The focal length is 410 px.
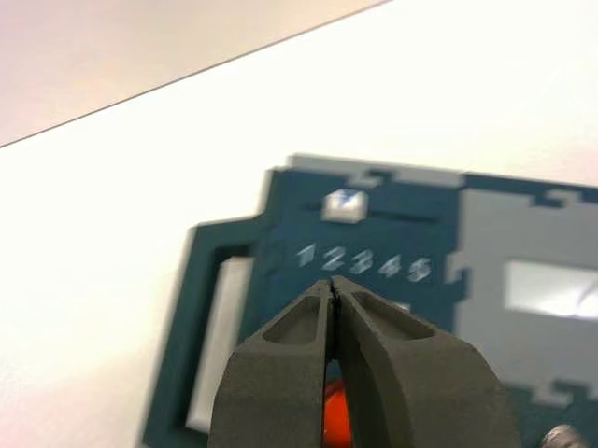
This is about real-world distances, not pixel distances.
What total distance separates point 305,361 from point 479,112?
1.068 feet

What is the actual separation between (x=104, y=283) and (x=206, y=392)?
0.403ft

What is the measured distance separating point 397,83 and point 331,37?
8.2 cm

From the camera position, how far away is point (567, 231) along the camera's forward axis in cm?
21.1

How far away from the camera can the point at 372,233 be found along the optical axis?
0.220 metres

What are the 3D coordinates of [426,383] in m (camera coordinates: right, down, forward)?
(0.023, 0.029, 0.072)

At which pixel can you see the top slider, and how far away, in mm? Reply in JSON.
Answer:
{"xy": [344, 206], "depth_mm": 215}

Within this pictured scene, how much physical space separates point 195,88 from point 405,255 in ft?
0.879

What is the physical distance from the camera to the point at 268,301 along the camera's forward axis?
0.212 m

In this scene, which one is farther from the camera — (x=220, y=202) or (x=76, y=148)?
(x=76, y=148)

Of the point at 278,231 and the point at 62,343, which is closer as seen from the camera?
the point at 278,231

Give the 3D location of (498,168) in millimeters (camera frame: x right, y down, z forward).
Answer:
(160, -45, 321)

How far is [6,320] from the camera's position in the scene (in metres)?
0.318

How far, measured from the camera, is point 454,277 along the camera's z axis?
0.208 m

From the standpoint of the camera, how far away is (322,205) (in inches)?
8.96

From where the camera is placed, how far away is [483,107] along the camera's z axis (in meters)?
0.342

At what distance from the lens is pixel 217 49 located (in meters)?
0.369
